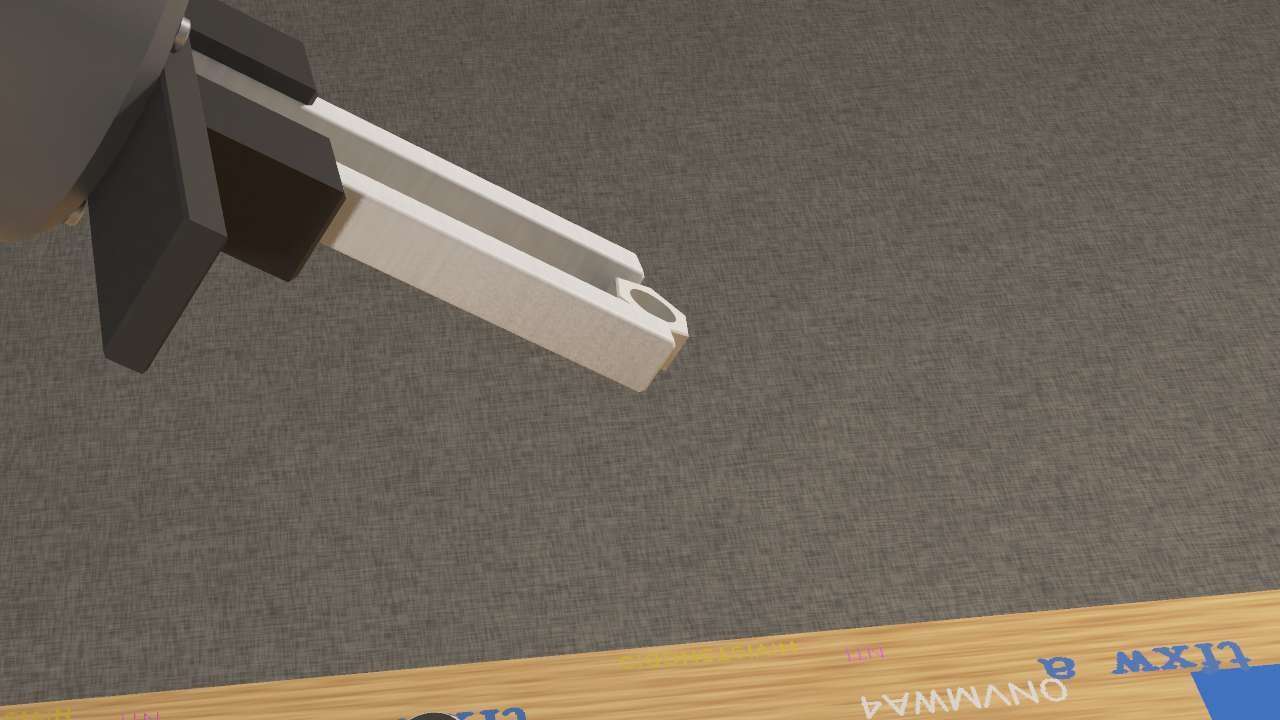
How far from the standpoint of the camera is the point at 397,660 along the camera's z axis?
1.94 m

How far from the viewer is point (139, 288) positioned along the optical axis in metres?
0.35

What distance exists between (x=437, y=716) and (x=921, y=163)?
5.500ft

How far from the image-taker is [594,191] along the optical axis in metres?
2.46

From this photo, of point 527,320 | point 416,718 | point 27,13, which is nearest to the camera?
point 27,13

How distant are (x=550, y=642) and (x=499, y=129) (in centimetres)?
72.4

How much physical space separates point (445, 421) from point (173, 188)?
71.61 inches

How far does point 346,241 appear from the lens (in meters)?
0.41

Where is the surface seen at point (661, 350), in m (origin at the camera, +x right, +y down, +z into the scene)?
(0.003, -0.001, 0.431)

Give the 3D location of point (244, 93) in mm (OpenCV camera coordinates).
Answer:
(-57, -38, 421)

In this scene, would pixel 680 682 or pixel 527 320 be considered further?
pixel 680 682

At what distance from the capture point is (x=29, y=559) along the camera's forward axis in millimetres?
2035

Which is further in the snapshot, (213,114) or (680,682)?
(680,682)

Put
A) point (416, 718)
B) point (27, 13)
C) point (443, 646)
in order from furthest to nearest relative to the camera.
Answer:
point (443, 646) > point (416, 718) > point (27, 13)

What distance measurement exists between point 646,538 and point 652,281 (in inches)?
13.65

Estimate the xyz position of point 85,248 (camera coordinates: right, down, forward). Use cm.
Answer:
(-45.5, -9.1, 239.2)

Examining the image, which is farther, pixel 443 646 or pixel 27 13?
pixel 443 646

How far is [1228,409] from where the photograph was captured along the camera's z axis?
7.138ft

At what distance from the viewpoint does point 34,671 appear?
1.93m

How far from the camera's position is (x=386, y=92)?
103.05 inches

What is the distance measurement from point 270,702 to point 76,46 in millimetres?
536

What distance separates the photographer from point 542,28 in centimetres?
272.2

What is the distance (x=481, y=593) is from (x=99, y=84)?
163.0 centimetres
